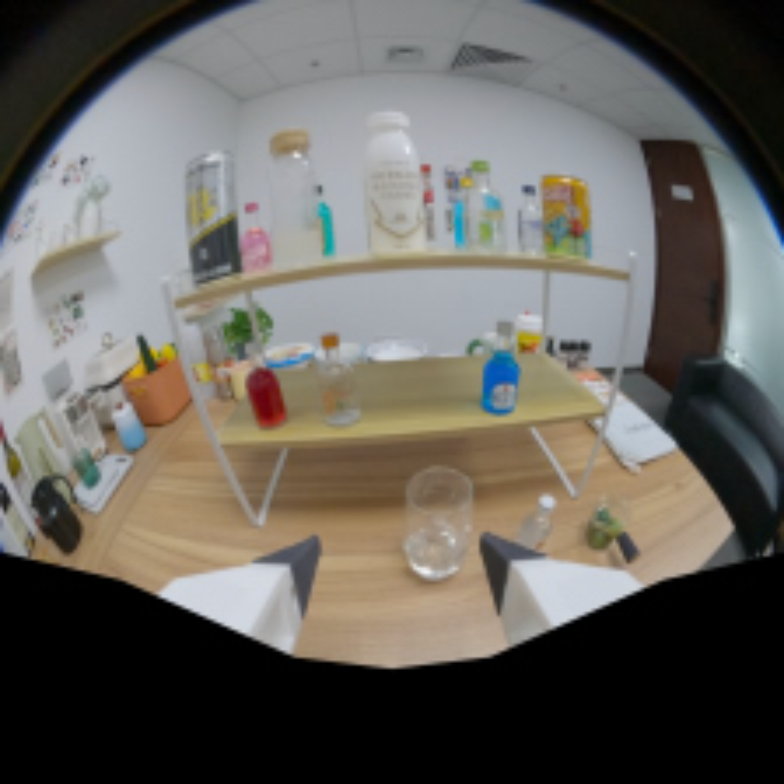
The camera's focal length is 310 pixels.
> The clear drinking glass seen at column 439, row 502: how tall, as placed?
It's 135 mm tall.
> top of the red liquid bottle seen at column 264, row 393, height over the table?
Its top is 226 mm up.
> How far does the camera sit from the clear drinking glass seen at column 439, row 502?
About 314 mm from the camera.
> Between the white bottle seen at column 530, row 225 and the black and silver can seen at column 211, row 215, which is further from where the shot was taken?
The white bottle lies farther out.
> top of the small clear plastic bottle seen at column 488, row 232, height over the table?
Its top is 415 mm up.
